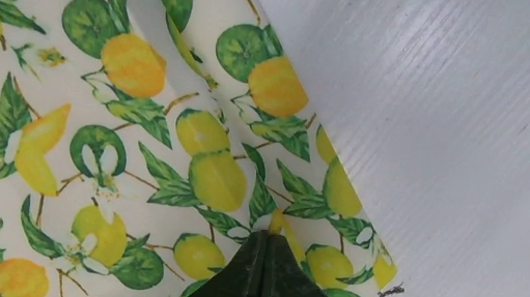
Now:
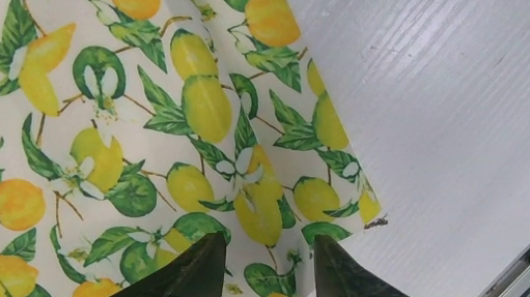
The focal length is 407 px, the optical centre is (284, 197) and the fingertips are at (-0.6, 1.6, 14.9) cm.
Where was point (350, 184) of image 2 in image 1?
[364, 251]
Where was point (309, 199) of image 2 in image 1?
[321, 266]
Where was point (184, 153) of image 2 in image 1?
[191, 224]
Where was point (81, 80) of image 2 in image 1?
[79, 159]
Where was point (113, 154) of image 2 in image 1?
[116, 230]
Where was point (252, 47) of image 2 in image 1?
[257, 117]
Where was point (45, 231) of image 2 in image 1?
out of view
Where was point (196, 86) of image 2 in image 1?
[205, 162]
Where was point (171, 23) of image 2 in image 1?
[177, 103]
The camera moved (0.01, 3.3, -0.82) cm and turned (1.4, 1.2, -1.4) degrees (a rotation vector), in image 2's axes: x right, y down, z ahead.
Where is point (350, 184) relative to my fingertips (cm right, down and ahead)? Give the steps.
Match in image 1: (364, 251)
Lens distortion: small
Corrected for the turn = (364, 251) rotated by (-1.4, -1.2, 1.4) degrees = (354, 263)
Disparity in y = 263 - 184 = 79 px
Pixels from centre = 263 - 197 = 66 px
Depth = (focal length × move down - pixels from centre × move ahead) / disparity = (407 × 3.3 - 66 × (-0.82)) / 79 = (1343.1 - (-54.12)) / 79 = 1397.22 / 79 = 17.7 cm
Right of the camera = (x - centre x) × depth / focal length = (350 - 284) × 17.7 / 407 = 2.9 cm
Down from the camera = (y - centre y) × depth / focal length = (184 - 197) × 17.7 / 407 = -0.6 cm
From the fingertips = (right, down, depth) - fingertips = (2.9, -0.6, 17.7) - (-0.6, 1.6, 14.9) = (3.5, -2.2, 2.8) cm
Between the fingers? no
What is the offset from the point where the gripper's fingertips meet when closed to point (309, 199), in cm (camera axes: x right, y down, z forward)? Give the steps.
Match in image 1: (321, 266)
Lens distortion: small
Corrected for the turn = (321, 266) rotated by (-1.4, -1.2, 1.4) degrees = (311, 277)
Disparity in y = 277 - 199 = 78 px
Pixels from centre = 277 - 197 = 80 px
Depth = (focal length × move down - pixels from centre × move ahead) / disparity = (407 × 3.3 - 80 × (-0.82)) / 78 = (1343.1 - (-65.6)) / 78 = 1408.7 / 78 = 18.1 cm
Right of the camera = (x - centre x) × depth / focal length = (309 - 284) × 18.1 / 407 = 1.1 cm
Down from the camera = (y - centre y) × depth / focal length = (199 - 197) × 18.1 / 407 = 0.1 cm
From the fingertips = (right, down, depth) - fingertips = (1.1, 0.1, 18.1) - (-0.6, 1.6, 14.9) = (1.7, -1.5, 3.2) cm
Between the fingers? no
